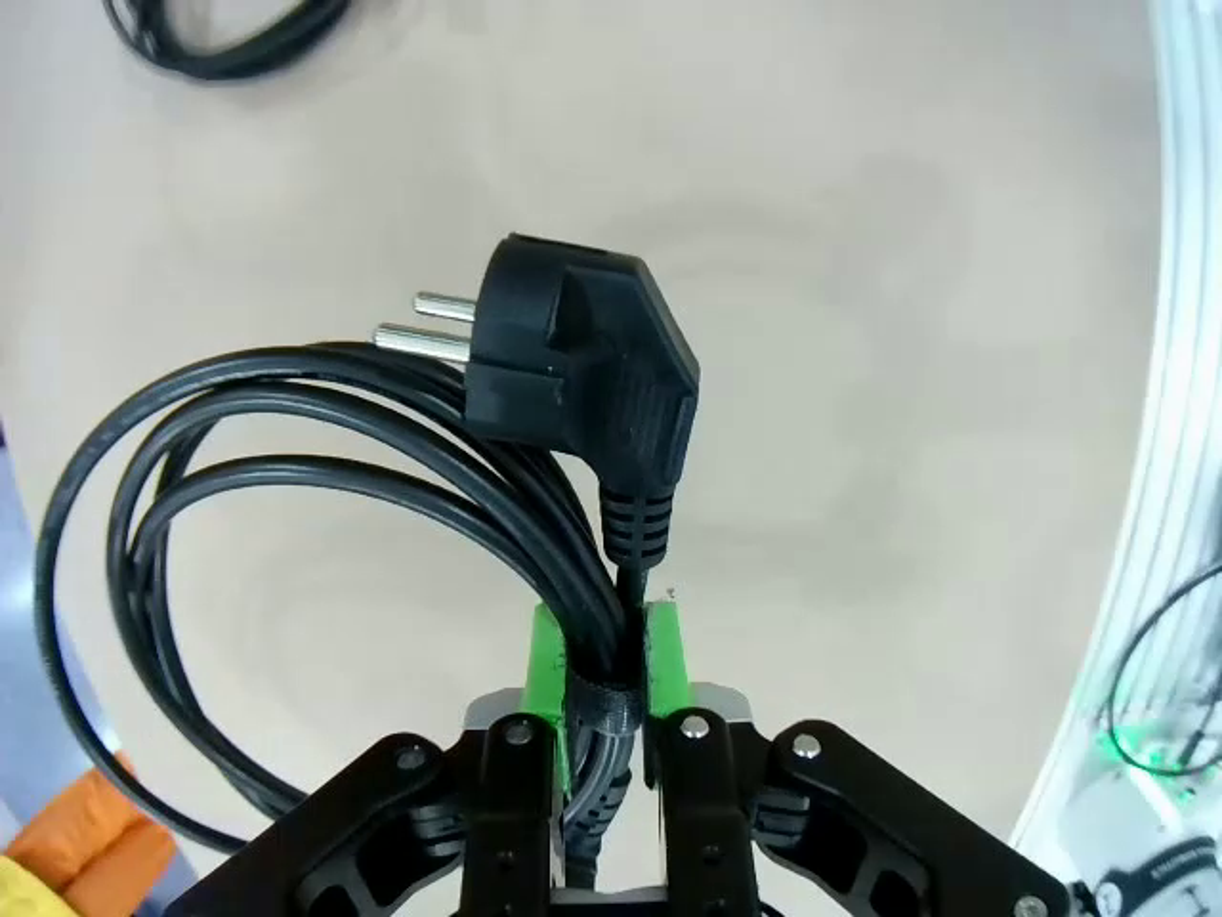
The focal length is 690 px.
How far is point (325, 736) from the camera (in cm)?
34.0
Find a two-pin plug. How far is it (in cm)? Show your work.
Location: (571, 356)
Endpoints: (520, 442), (659, 291)
Apparent span = sqrt((659 - 520)^2 + (442 - 291)^2) = 205 px
True span: about 3.4 cm
Depth = focal length * true span / apparent span = 690 * 3.4 / 205 = 11.4 cm
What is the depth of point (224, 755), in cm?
15.3
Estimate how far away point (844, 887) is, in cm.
9.2
